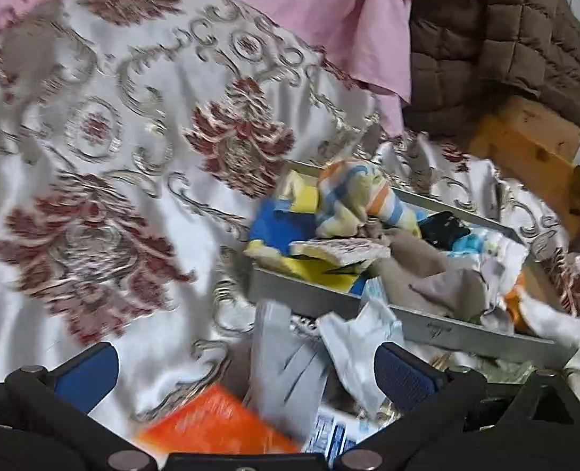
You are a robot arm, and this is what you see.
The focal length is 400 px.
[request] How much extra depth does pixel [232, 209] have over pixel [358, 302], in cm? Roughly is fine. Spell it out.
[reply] thirteen centimetres
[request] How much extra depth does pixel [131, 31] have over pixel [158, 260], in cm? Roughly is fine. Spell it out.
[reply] sixteen centimetres
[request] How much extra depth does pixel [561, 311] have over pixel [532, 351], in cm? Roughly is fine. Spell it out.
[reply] five centimetres
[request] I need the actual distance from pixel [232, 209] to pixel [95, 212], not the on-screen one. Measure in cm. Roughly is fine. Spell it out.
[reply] seventeen centimetres
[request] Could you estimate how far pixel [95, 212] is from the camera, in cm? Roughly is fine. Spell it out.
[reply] twenty-nine centimetres
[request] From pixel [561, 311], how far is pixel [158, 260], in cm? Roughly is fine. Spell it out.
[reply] forty-three centimetres
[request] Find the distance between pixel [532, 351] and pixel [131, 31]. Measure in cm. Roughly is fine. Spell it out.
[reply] sixty centimetres
